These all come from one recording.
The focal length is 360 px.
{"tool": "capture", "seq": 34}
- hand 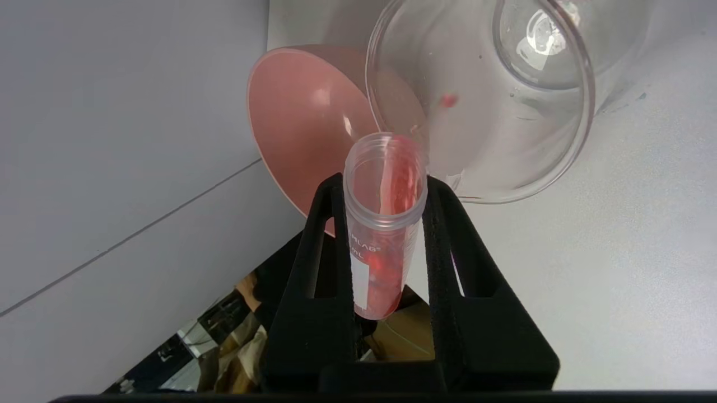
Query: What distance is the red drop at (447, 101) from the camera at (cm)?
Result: From where the picture was taken, the red drop at (447, 101) is about 25.3 cm away.
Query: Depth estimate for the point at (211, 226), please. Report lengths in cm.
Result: The distance from the camera to the point at (211, 226) is 49.3 cm.
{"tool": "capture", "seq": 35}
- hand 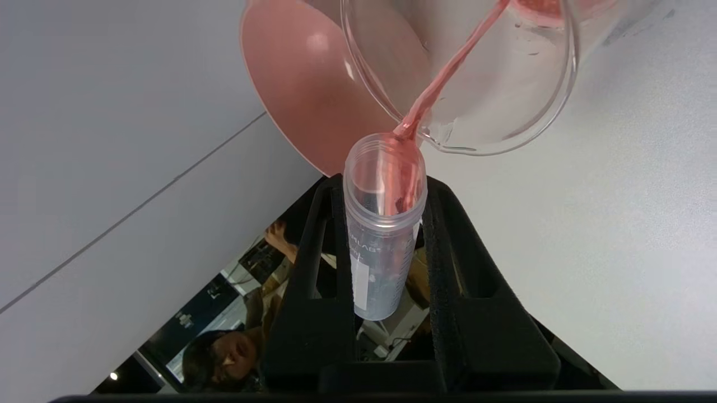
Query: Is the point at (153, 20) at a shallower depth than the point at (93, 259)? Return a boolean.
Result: True
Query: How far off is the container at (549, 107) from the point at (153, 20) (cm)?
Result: Taking depth into account, the point at (153, 20) and the container at (549, 107) are 27.8 cm apart.
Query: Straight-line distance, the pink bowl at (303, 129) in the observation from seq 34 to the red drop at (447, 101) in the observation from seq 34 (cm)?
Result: The distance separating the pink bowl at (303, 129) in the observation from seq 34 and the red drop at (447, 101) in the observation from seq 34 is roughly 12.3 cm.
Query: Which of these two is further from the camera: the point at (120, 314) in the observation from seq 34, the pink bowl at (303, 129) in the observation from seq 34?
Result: Of the point at (120, 314) in the observation from seq 34 and the pink bowl at (303, 129) in the observation from seq 34, the camera is farther from the point at (120, 314) in the observation from seq 34.
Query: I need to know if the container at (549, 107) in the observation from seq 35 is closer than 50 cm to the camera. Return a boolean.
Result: True
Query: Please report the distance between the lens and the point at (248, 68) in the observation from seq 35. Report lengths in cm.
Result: The range from the camera to the point at (248, 68) in the observation from seq 35 is 27.2 cm.
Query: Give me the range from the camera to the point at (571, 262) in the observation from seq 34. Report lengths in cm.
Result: The depth at the point at (571, 262) in the observation from seq 34 is 25.6 cm.
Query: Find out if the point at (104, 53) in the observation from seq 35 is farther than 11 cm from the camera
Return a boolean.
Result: True
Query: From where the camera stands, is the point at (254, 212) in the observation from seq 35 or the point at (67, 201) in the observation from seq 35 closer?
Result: From the camera's viewpoint, the closer of the point at (254, 212) in the observation from seq 35 and the point at (67, 201) in the observation from seq 35 is the point at (67, 201) in the observation from seq 35.
